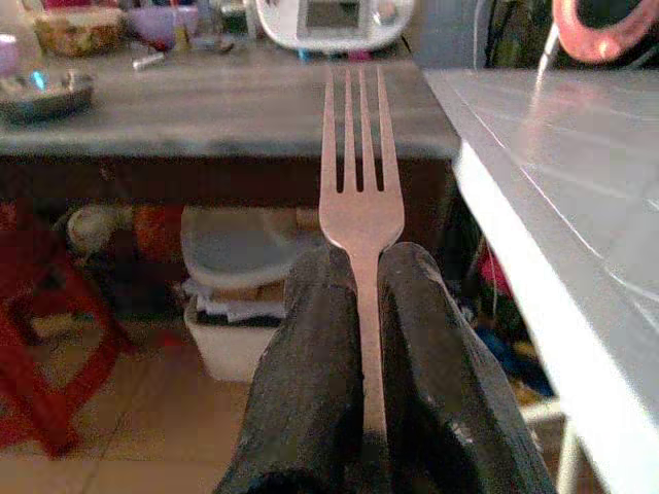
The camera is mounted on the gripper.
In the actual world, the spot at pixel 132,339 is how far from the silver metal fork at 361,219? about 1082 millimeters
Which one's further back, the silver metal fork at 361,219 or the spot at pixel 158,232? the spot at pixel 158,232
Which is nearer to us in this shot, the spot at pixel 132,339 or the spot at pixel 595,60? the spot at pixel 595,60
Need depth of the spot at pixel 631,171 from the camera. about 322 millimeters
Tell me the distance between the camera and the spot at pixel 187,426. about 879 millimeters
Taking the spot at pixel 296,331 as the closer one, how much farther is the spot at pixel 182,25? about 711 millimeters
